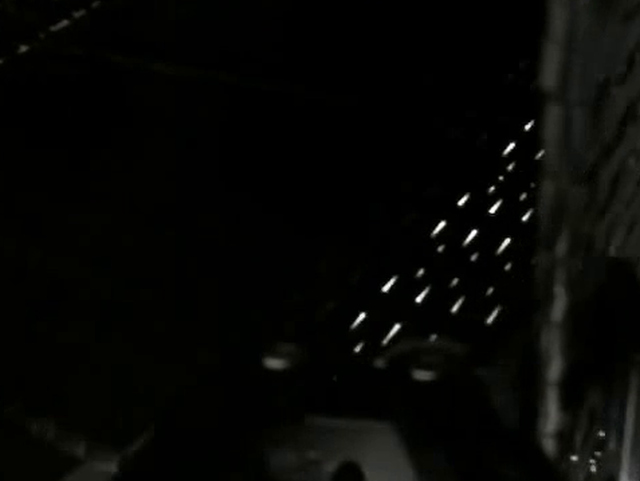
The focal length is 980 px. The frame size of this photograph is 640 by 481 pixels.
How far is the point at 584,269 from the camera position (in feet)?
0.490

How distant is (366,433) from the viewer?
114 millimetres

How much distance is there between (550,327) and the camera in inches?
5.67

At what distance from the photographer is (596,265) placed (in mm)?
155

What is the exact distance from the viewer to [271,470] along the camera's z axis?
0.108 meters

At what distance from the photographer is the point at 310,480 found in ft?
0.358

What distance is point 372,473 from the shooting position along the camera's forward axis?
0.105m

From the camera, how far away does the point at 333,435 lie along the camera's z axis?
11.3 cm
